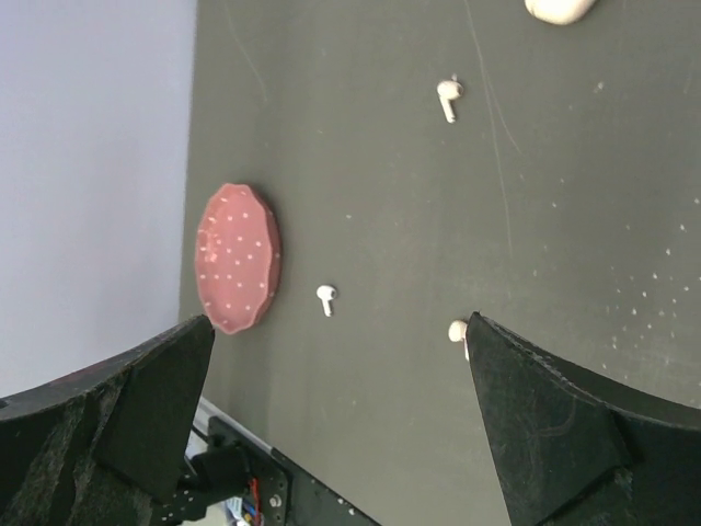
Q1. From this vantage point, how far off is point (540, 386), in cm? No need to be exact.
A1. 9 centimetres

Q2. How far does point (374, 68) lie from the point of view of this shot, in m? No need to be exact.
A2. 0.41 metres

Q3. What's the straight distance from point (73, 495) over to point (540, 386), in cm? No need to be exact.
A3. 9 centimetres

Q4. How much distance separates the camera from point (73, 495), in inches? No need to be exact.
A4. 3 inches

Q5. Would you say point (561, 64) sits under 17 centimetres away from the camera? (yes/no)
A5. no

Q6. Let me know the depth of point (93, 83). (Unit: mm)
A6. 658 millimetres

